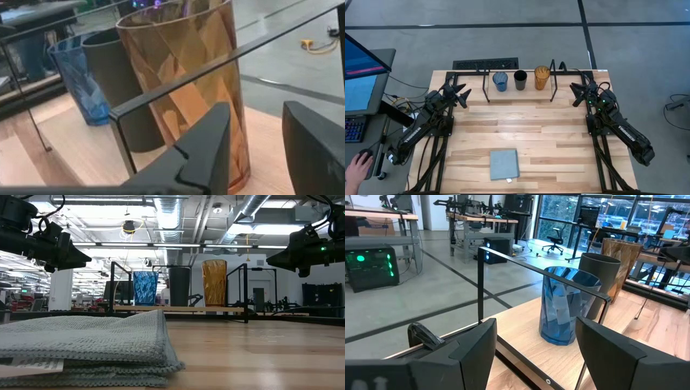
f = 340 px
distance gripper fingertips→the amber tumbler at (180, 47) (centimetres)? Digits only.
13.3
